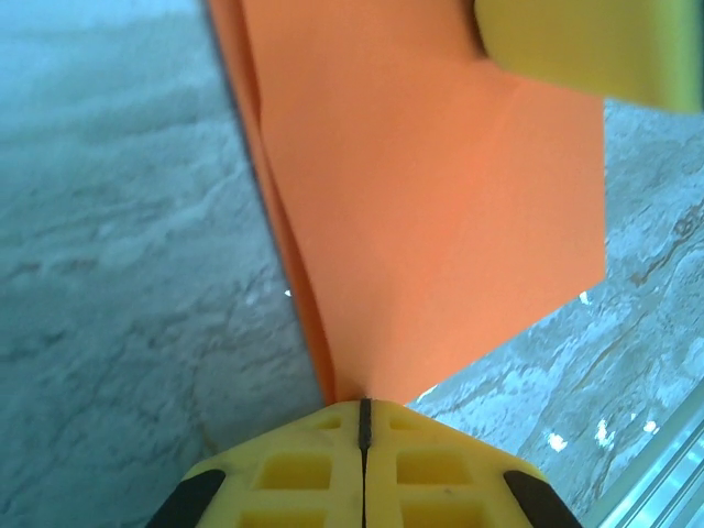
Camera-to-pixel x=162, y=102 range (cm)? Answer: 6.2 centimetres
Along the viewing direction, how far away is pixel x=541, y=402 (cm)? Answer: 13.0 centimetres
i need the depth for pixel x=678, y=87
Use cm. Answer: 6.0 centimetres
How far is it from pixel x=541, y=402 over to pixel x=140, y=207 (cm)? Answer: 12.1 centimetres
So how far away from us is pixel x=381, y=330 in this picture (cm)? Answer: 9.1 centimetres
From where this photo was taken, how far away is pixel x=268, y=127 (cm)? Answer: 7.0 centimetres
